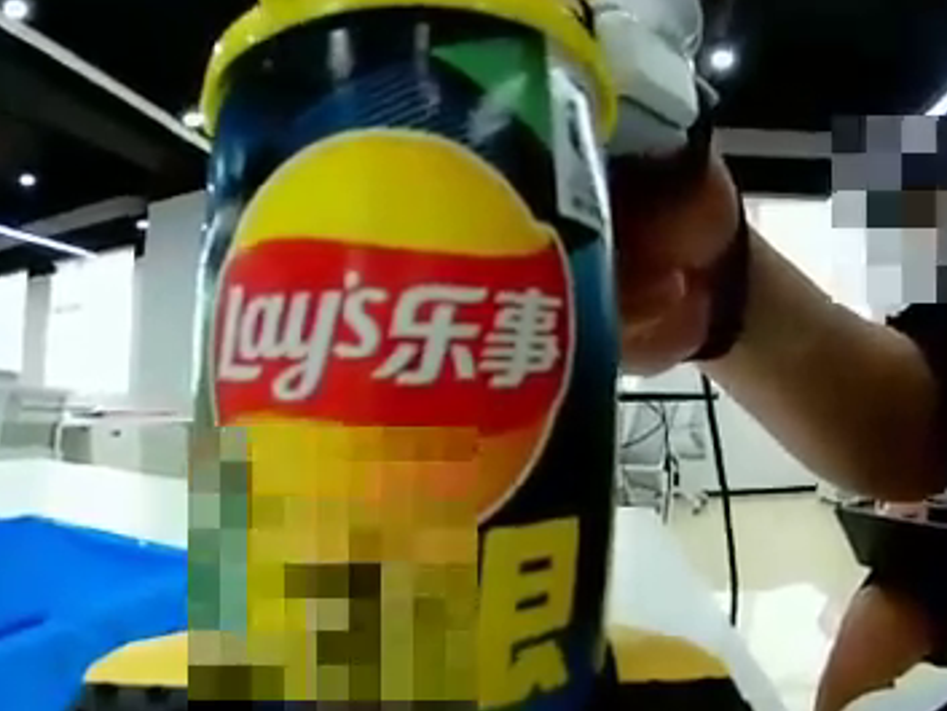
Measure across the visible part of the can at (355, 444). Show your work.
Real size ~ 5.8 cm
Edge pixels: (191, 437), (612, 456)
Size in the image = sqrt((612 - 191)**2 + (456 - 437)**2) = 421 px
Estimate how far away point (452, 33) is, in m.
0.067
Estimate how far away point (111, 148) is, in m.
3.722
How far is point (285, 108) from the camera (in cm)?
7.0
